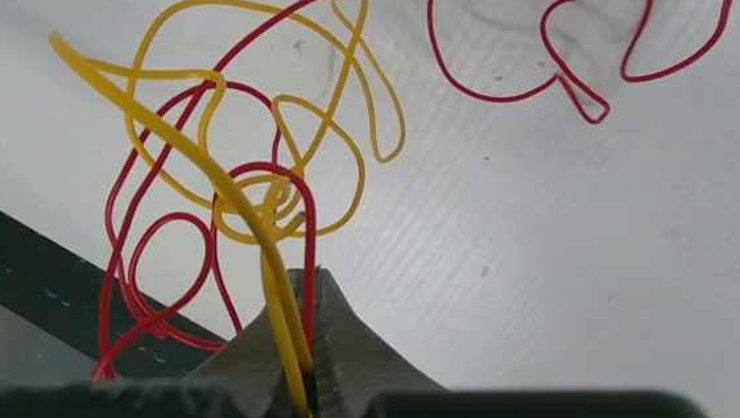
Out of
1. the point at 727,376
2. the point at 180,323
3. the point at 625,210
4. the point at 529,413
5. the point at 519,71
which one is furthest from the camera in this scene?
the point at 180,323

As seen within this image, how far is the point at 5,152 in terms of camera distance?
1.156 ft

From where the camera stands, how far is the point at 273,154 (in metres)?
0.285

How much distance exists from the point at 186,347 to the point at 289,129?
0.227 m

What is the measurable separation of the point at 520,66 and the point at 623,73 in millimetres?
36

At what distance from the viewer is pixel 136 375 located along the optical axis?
1.552 feet

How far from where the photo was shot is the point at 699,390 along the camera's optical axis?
0.292m

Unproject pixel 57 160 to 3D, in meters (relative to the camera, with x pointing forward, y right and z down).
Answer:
(0.341, -0.198, -0.031)

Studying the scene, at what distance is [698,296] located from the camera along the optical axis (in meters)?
0.261

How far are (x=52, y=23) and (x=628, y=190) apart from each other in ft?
0.938

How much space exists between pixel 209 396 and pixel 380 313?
30.2cm

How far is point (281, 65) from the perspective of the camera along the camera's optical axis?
0.255 meters

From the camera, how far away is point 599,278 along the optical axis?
0.271m

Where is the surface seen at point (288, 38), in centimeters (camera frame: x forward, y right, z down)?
(24.6, -3.6, -7.4)

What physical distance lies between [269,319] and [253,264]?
0.799 ft

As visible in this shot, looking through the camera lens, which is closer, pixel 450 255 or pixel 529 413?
pixel 529 413

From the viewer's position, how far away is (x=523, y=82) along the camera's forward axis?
0.228m

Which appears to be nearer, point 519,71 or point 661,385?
point 519,71

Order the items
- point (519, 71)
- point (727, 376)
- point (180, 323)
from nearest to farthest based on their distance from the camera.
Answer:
point (519, 71)
point (727, 376)
point (180, 323)

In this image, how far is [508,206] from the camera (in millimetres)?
263

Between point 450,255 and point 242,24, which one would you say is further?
point 450,255

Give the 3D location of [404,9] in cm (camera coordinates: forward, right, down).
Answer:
(22.4, 1.3, -7.8)
